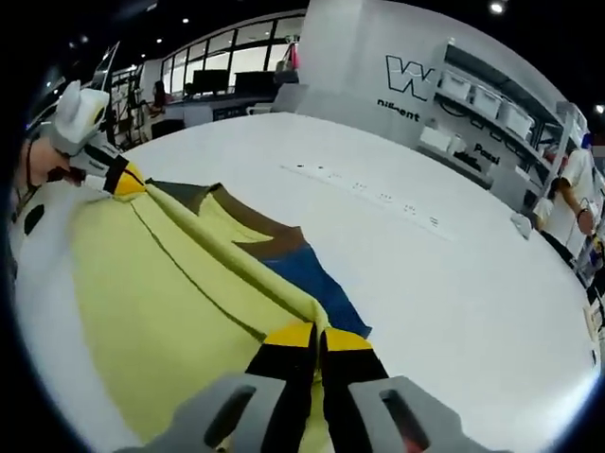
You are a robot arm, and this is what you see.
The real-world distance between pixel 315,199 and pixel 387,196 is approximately 150 mm.
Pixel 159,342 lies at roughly 87 mm from the camera.
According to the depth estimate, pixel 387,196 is 342 mm from the camera.
